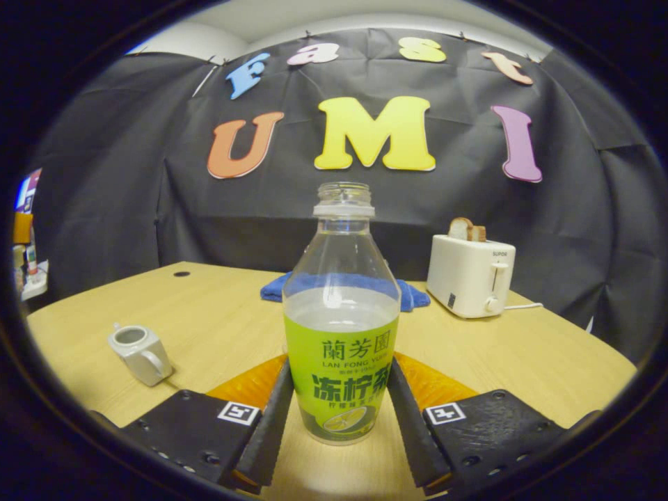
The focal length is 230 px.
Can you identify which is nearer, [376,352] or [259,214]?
[376,352]

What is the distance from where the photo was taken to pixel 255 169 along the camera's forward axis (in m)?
0.705

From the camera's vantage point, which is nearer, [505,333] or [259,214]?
[505,333]

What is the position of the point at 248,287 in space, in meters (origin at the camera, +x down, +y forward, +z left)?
(0.100, 0.511, 0.210)

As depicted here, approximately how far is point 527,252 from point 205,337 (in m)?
0.822

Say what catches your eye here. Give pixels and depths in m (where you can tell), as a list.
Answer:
- table [230,306]: 0.389 m
- water bottle [342,328]
- toaster [470,275]: 0.355 m
- teapot [140,353]

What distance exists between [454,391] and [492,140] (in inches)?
28.68

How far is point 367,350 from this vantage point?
94 mm

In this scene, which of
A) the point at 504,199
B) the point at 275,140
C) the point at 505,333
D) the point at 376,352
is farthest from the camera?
the point at 275,140

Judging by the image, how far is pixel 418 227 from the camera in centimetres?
58.2

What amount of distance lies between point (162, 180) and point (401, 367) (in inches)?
48.72

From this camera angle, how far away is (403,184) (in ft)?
1.908

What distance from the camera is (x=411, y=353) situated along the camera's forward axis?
266 mm

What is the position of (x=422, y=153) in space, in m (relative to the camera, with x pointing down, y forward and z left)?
(-0.321, 0.553, -0.250)

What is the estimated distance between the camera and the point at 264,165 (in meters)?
0.697

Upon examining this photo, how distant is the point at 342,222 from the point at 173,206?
1.073 meters

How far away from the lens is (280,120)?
67.8 centimetres

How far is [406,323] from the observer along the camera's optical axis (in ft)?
1.198
